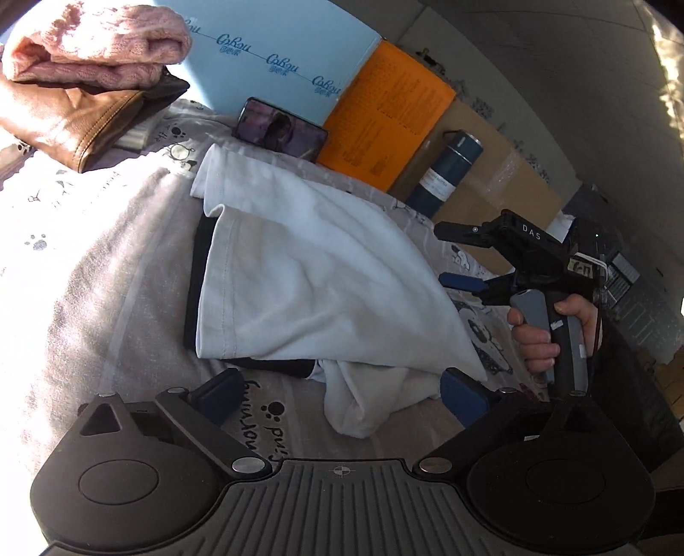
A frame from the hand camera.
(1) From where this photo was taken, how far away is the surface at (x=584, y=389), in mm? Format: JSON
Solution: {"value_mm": 227}
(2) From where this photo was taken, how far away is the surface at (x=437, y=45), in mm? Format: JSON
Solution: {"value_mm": 3048}
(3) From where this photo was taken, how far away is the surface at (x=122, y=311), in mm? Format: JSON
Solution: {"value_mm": 136}
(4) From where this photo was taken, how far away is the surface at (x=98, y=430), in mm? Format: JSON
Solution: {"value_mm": 68}
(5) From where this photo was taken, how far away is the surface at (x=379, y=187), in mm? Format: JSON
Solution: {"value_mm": 633}
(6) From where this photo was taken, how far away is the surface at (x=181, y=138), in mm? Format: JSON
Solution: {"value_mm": 303}
